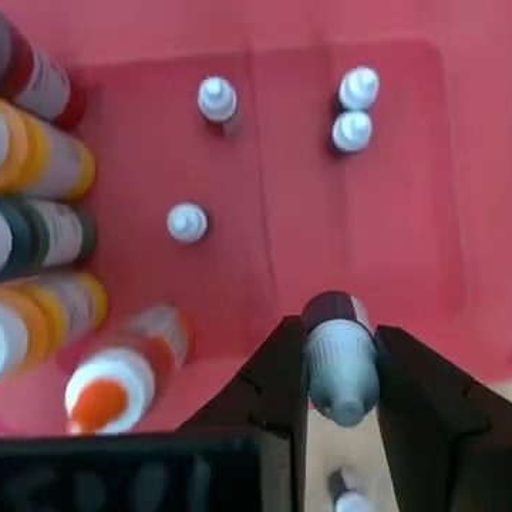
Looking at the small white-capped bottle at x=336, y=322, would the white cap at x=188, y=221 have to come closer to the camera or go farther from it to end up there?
closer
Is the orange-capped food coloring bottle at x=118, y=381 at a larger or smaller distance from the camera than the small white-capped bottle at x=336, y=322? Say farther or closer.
farther
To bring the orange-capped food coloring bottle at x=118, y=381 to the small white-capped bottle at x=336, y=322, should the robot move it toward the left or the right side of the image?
right
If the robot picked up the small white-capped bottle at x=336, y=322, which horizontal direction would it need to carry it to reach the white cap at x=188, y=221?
left
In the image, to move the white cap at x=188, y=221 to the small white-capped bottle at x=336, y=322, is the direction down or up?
down
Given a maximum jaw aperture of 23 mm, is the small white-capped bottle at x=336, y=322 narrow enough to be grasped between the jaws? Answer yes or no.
Yes.
